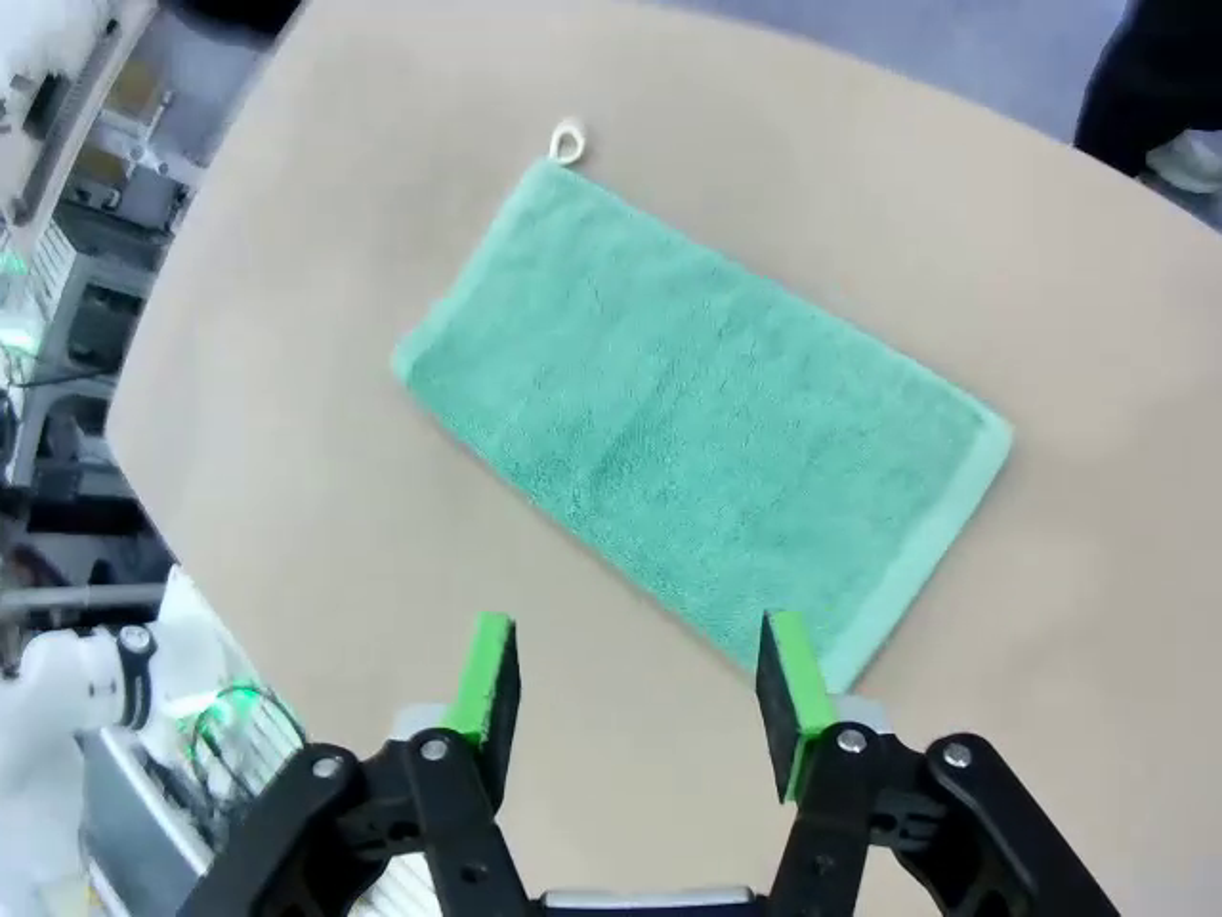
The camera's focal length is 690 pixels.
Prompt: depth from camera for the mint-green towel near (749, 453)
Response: 35.5 cm

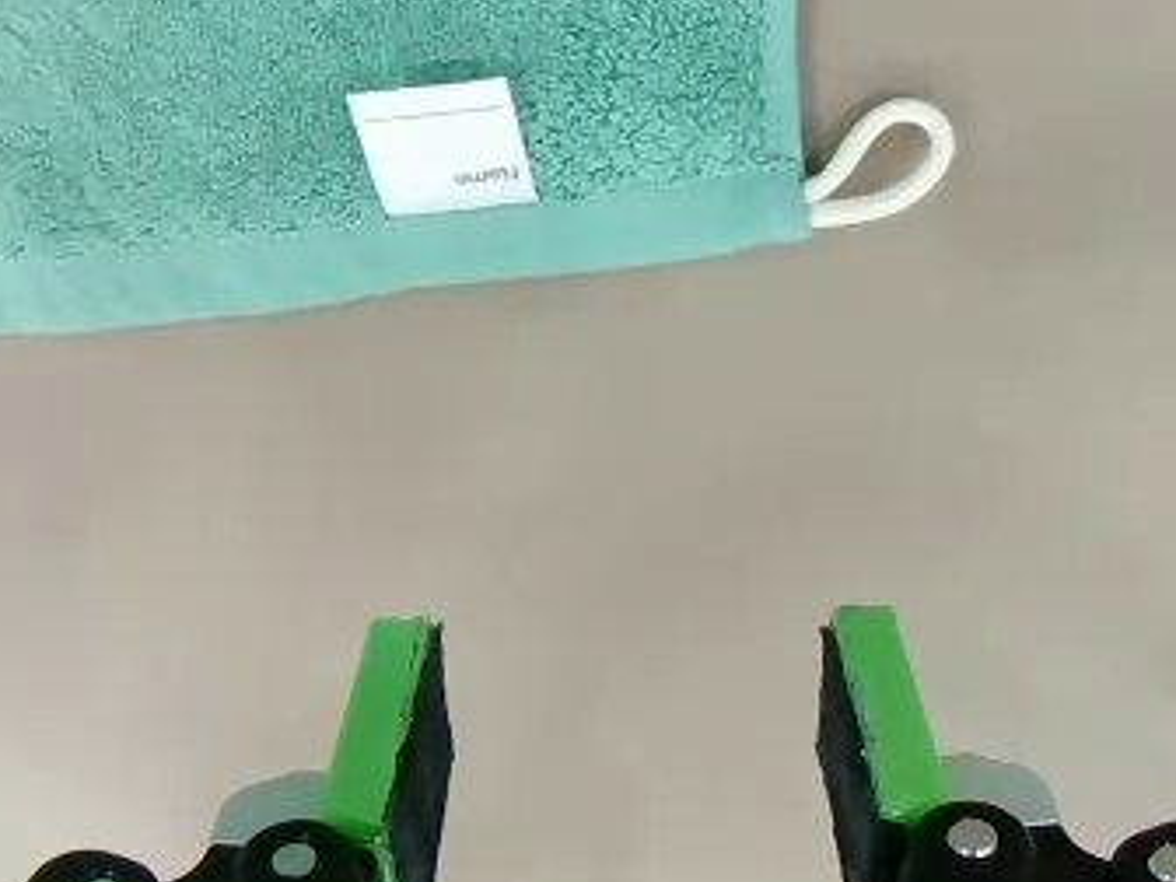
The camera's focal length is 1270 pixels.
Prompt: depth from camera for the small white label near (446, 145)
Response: 24.6 cm

